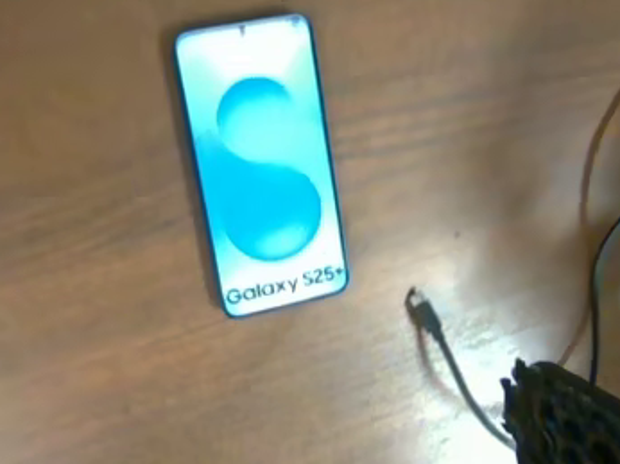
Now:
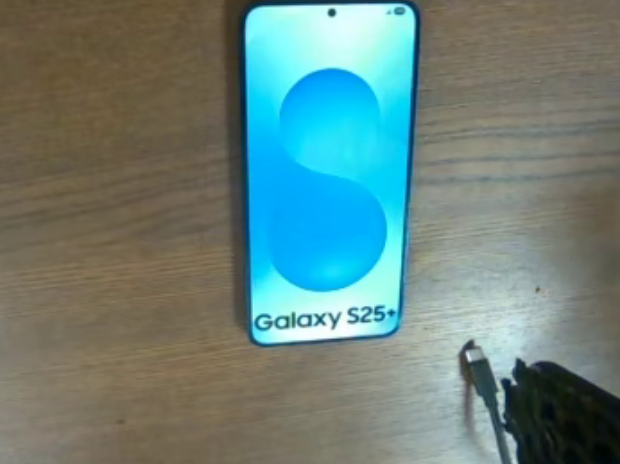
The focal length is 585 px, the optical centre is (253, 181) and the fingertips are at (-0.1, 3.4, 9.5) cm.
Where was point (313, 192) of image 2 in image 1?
[253, 178]
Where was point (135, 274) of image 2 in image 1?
[118, 273]
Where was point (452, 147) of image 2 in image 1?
[359, 127]
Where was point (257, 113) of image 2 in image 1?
[198, 120]
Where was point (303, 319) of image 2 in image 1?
[267, 288]
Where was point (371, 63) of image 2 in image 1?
[281, 67]
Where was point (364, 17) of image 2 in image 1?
[268, 31]
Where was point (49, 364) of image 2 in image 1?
[56, 367]
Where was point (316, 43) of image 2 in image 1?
[234, 58]
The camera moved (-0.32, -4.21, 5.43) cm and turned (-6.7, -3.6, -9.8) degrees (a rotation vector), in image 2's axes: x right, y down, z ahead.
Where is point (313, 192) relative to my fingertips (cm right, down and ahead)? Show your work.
Match in image 1: (253, 178)
Lens distortion: small
Corrected for the turn = (253, 178) rotated by (6.7, 3.6, 9.8) degrees = (296, 113)
Parallax in y = 113 - 192 = -79 px
Pixels from centre = 113 - 181 = -68 px
Depth = (focal length × move down - pixels from centre × move ahead) / parallax = (585 × (-4.21) - (-68) × 5.43) / (-79) = (-2462.85 - (-369.24)) / (-79) = -2093.61 / (-79) = 26.5 cm
Right of the camera = (x - centre x) × depth / focal length = (313 - 253) × 26.5 / 585 = 2.7 cm
Down from the camera = (y - centre y) × depth / focal length = (192 - 181) × 26.5 / 585 = 0.5 cm
Offset = (right, down, depth) - fingertips = (2.7, 0.5, 26.5) - (-0.1, 3.4, 9.5) = (2.8, -2.9, 17.0) cm
Between the fingers? no
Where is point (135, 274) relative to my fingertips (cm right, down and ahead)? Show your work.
Match in image 1: (118, 273)
Lens distortion: small
Corrected for the turn = (118, 273) rotated by (6.7, 3.6, 9.8) degrees = (150, 183)
Parallax in y = 183 - 274 = -91 px
Pixels from centre = 183 - 181 = 2 px
Depth = (focal length × move down - pixels from centre × move ahead) / parallax = (585 × (-4.21) - 2 × 5.43) / (-91) = (-2462.85 - 10.86) / (-91) = -2473.71 / (-91) = 27.2 cm
Right of the camera = (x - centre x) × depth / focal length = (135 - 253) × 27.2 / 585 = -5.5 cm
Down from the camera = (y - centre y) × depth / focal length = (274 - 181) × 27.2 / 585 = 4.3 cm
Offset = (right, down, depth) - fingertips = (-5.5, 4.3, 27.2) - (-0.1, 3.4, 9.5) = (-5.4, 0.9, 17.7) cm
Between the fingers? no
